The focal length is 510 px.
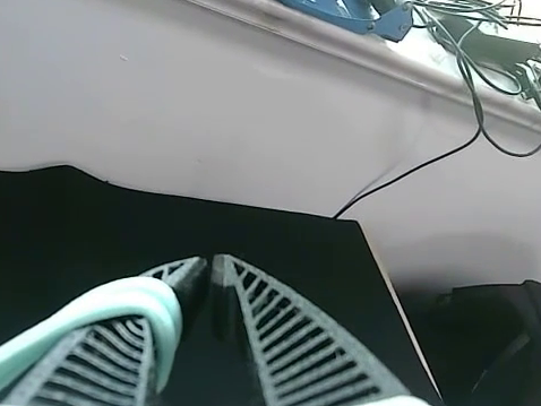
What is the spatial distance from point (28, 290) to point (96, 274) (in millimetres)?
56

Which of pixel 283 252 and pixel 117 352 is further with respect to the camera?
pixel 283 252

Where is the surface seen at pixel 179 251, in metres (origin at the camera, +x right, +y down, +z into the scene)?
(-0.090, 0.048, 0.502)

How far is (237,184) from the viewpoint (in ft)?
1.812

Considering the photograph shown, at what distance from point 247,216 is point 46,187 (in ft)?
0.682

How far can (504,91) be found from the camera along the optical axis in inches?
20.07

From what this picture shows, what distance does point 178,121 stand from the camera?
0.476m

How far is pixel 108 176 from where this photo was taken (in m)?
0.511

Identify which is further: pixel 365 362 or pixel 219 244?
pixel 219 244

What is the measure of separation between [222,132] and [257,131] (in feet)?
0.115

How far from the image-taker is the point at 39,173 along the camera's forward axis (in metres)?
0.492

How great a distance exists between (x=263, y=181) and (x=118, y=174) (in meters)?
0.152

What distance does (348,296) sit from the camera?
554 mm

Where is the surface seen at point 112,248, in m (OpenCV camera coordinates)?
(-0.147, 0.042, 0.475)

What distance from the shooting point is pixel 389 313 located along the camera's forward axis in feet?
1.849

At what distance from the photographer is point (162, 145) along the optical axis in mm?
493

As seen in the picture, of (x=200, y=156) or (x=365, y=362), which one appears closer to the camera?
(x=365, y=362)

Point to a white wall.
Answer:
(225, 86)
